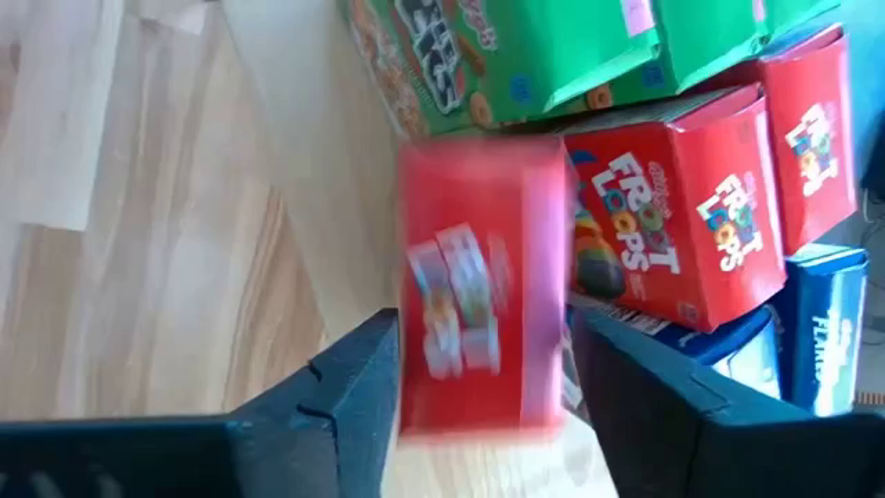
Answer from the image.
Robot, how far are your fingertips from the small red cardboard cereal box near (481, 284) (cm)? Distance is 1.5 cm.
